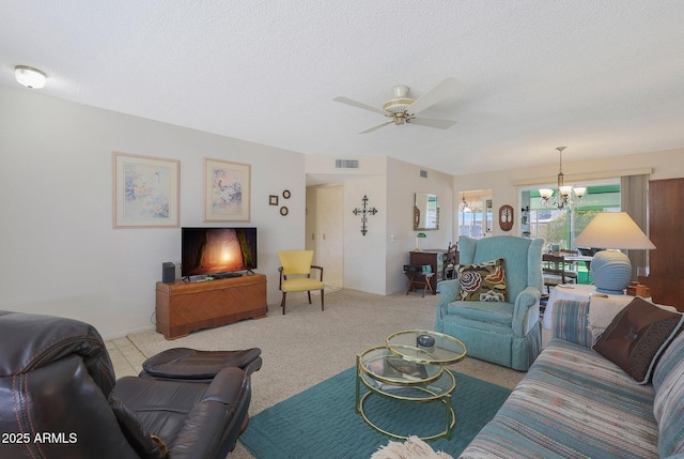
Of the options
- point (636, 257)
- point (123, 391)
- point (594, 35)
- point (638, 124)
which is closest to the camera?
point (123, 391)

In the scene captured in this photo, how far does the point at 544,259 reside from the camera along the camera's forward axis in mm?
4652

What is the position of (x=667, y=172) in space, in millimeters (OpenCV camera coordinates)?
(5095, -887, 4859)

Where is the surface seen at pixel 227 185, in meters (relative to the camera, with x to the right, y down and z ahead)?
(-1.59, -0.61, 4.30)

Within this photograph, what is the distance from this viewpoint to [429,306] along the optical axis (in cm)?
479

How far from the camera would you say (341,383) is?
2.44 metres

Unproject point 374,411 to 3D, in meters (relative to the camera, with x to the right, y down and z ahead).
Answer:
(0.22, 1.22, 2.08)

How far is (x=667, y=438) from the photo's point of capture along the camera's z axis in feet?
3.48

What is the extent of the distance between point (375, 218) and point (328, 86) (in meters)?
3.19

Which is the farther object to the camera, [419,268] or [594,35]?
[419,268]

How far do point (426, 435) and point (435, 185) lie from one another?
5682 millimetres

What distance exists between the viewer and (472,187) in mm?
7168

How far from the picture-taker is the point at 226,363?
1.85 meters

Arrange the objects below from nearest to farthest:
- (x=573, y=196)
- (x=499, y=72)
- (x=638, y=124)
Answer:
(x=499, y=72) → (x=638, y=124) → (x=573, y=196)

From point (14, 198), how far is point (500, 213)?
297 inches

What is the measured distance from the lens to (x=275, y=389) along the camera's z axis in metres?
2.36

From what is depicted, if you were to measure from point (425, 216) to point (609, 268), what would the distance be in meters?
3.84

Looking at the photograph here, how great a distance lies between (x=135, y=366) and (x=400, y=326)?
278 cm

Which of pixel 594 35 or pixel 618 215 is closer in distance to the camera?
pixel 594 35

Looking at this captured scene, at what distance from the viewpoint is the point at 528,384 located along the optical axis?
161 cm

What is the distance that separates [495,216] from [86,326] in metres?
7.33

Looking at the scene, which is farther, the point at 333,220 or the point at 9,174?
the point at 333,220

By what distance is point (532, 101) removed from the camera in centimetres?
304
